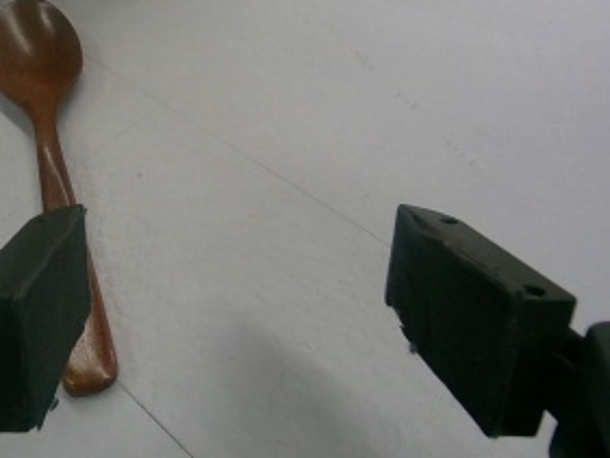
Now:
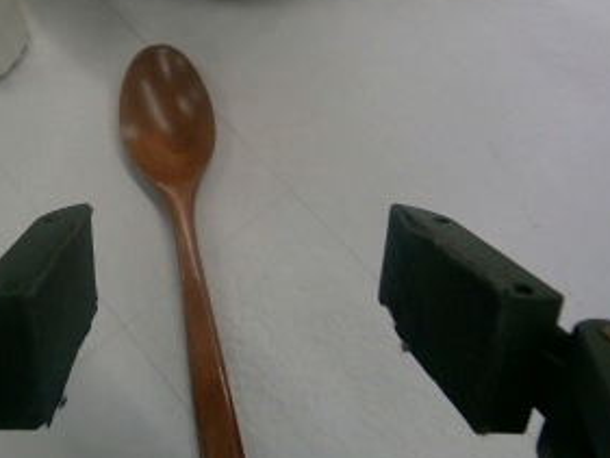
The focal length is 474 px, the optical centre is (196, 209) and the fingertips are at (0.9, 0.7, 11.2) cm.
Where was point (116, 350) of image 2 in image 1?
out of view
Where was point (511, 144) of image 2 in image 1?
[376, 52]
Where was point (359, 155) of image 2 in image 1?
[232, 73]
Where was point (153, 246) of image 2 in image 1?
[17, 162]
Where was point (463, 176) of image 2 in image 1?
[336, 78]
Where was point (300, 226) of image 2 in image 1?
[176, 131]
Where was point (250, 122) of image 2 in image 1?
[122, 59]
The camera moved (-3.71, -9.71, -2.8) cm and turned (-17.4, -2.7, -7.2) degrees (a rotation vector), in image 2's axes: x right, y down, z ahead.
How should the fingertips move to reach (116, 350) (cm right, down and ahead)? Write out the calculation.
In image 1: out of view, so can't triangulate
Depth ≈ 18.8 cm
Right of the camera = (x - centre x) × depth / focal length = (116 - 196) × 18.8 / 474 = -3.2 cm
Down from the camera = (y - centre y) × depth / focal length = (350 - 209) × 18.8 / 474 = 5.6 cm
From the fingertips = (right, down, depth) - fingertips = (-3.2, 5.6, 18.8) - (0.9, 0.7, 11.2) = (-4.1, 4.9, 7.6) cm
Would the fingertips close on that exact spot? no
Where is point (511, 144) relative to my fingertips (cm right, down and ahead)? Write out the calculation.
In image 1: (376, 52)
Lens distortion: small
With the camera's turn undone = (376, 52) rotated by (17.4, 2.7, 7.2) degrees = (466, -105)
Disparity in y = -105 - 144 = -249 px
Pixels from centre = -105 - 209 = -314 px
Depth = (focal length × move down - pixels from centre × move ahead) / disparity = (474 × (-9.71) - (-314) × (-2.8)) / (-249) = (-4602.54 - 879.2) / (-249) = -5481.74 / (-249) = 22.0 cm
Right of the camera ≈ 14.8 cm
Down from the camera ≈ -3.1 cm
From the fingertips = (right, down, depth) - fingertips = (14.8, -3.1, 22.0) - (0.9, 0.7, 11.2) = (13.9, -3.8, 10.8) cm
Would the fingertips close on that exact spot? no
